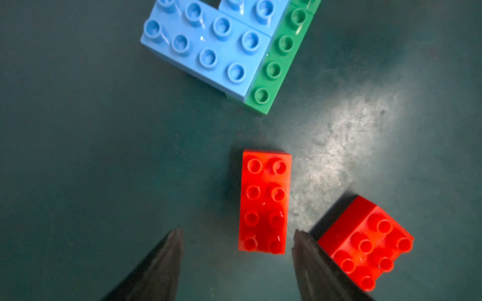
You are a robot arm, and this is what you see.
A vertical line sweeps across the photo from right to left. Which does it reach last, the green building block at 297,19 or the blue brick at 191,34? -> the blue brick
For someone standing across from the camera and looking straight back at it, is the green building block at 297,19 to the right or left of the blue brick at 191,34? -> left
